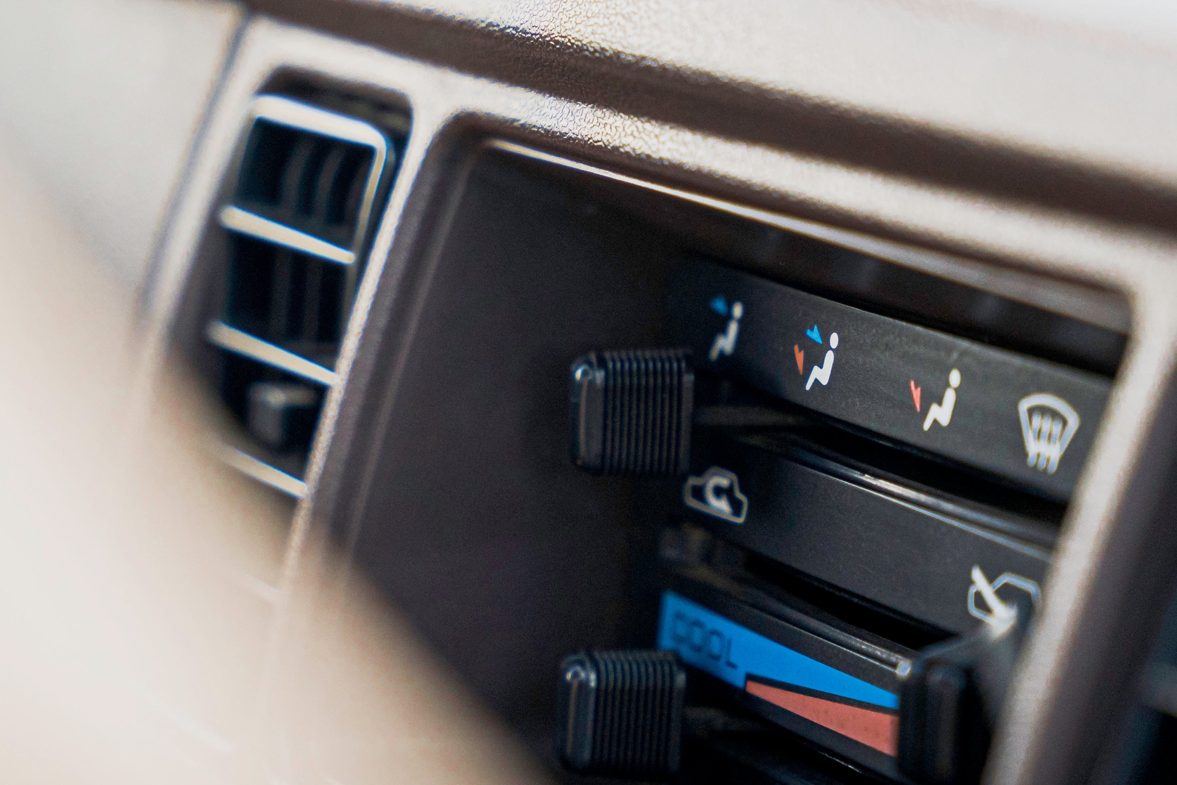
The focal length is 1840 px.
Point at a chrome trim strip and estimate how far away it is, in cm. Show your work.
Pixel: (337, 132)
Opposite edges: (259, 96), (378, 186)
Span in pixels = sqrt((378 - 259)**2 + (186 - 96)**2) = 149 px
Real span ~ 2.6 cm
Distance = focal length * real span / span in pixels = 1840 * 2.6 / 149 = 32.1 cm
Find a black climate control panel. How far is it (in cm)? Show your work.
Pixel: (893, 376)
Opposite edges: (671, 301), (1091, 443)
Span in pixels = sqrt((1091 - 671)**2 + (443 - 301)**2) = 443 px
Real span ~ 6.4 cm
Distance = focal length * real span / span in pixels = 1840 * 6.4 / 443 = 26.6 cm
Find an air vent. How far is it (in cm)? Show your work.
Pixel: (292, 272)
Opposite edges: (260, 480), (320, 110)
Span in pixels = sqrt((320 - 260)**2 + (480 - 110)**2) = 375 px
Real span ~ 6.8 cm
Distance = focal length * real span / span in pixels = 1840 * 6.8 / 375 = 33.4 cm
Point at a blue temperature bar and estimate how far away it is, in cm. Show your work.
Pixel: (752, 655)
Opposite edges: (658, 621), (898, 706)
Span in pixels = sqrt((898 - 658)**2 + (706 - 621)**2) = 255 px
Real span ~ 4.1 cm
Distance = focal length * real span / span in pixels = 1840 * 4.1 / 255 = 29.6 cm
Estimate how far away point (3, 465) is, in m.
0.353
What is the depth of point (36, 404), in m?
0.355
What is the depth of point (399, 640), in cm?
31.3
